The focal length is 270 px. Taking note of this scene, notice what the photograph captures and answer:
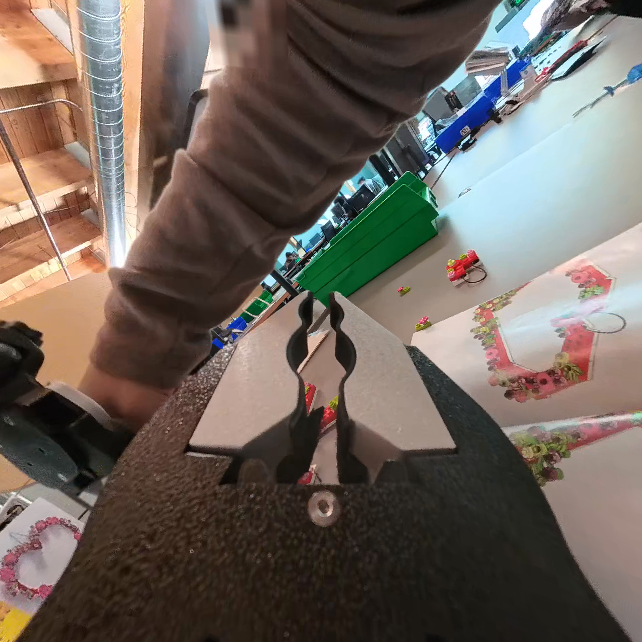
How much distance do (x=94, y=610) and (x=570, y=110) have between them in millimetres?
921

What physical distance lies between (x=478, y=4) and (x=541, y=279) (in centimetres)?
16.7

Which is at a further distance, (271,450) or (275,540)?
(271,450)

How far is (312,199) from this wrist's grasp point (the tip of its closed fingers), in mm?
93

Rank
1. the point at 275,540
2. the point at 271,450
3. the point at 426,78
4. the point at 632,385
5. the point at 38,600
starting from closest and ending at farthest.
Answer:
the point at 275,540, the point at 271,450, the point at 632,385, the point at 426,78, the point at 38,600

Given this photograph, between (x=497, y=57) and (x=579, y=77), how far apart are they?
1100mm

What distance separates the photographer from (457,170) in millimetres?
948

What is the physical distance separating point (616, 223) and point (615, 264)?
0.167 ft

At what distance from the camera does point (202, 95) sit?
0.518 m

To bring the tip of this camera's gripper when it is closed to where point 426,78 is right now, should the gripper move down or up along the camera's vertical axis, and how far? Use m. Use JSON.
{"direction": "up", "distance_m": 0.126}

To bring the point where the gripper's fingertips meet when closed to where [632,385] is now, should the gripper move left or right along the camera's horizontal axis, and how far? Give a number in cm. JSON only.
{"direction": "right", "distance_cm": 13.3}

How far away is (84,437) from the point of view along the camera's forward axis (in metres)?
0.132

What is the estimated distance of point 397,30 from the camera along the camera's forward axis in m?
0.130

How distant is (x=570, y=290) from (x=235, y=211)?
0.763 feet

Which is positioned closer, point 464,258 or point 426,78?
point 426,78

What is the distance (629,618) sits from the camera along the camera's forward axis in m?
0.076

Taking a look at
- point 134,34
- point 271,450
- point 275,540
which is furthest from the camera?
point 134,34

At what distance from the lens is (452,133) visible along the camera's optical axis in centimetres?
145.1

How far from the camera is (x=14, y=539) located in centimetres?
31.5

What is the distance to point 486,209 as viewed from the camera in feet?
1.260

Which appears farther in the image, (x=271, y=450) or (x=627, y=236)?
(x=627, y=236)

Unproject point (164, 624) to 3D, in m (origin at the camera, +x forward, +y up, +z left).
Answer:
(0.038, -0.042, 0.022)

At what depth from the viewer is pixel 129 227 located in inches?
152.69

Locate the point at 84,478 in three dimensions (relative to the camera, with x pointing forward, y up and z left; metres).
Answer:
(0.152, -0.089, 0.134)

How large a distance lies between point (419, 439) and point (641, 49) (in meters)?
0.981

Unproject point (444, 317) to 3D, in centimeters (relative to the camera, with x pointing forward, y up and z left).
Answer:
(25.7, 0.3, -11.7)

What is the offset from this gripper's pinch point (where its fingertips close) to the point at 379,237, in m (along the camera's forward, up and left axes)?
(0.327, 0.134, -0.104)
